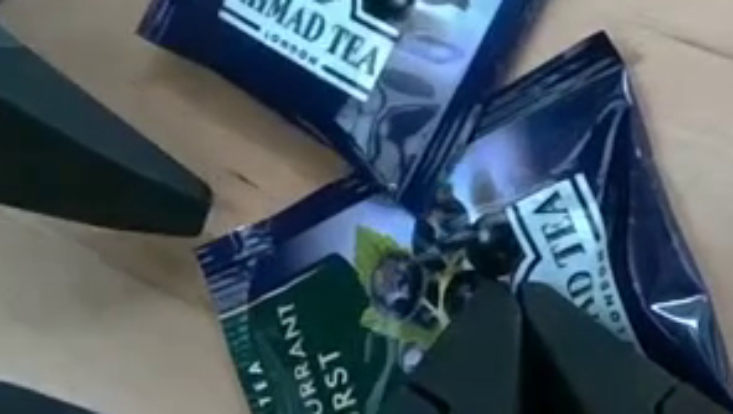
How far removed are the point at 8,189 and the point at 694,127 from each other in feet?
0.311

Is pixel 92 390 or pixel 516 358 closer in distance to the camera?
pixel 516 358

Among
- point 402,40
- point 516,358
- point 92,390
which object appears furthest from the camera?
point 92,390

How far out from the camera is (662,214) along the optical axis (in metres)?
0.087

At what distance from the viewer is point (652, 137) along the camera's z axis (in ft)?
0.288

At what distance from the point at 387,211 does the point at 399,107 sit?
0.044 feet

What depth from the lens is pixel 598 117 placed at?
3.55 inches

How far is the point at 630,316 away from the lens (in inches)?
3.50

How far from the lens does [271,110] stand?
112mm

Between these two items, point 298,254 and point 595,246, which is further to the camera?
point 298,254

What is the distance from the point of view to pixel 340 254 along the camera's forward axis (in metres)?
0.107

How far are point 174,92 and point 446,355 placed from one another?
0.213 ft

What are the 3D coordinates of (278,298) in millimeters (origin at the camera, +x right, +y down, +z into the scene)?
(-12, 12, 112)

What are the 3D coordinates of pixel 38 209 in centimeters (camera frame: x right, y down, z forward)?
(-4.7, 0.0, 12.2)

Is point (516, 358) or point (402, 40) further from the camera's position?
point (402, 40)

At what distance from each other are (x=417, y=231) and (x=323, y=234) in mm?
14

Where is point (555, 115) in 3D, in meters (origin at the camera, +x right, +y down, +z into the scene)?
(0.023, -0.011, 0.093)

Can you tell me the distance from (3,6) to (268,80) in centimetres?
6.6

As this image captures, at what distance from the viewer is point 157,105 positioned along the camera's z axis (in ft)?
0.410

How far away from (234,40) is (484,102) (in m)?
0.038

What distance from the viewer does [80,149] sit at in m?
0.115

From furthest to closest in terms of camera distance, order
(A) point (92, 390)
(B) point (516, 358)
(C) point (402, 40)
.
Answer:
(A) point (92, 390)
(C) point (402, 40)
(B) point (516, 358)

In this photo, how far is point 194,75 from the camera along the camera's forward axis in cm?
12.1
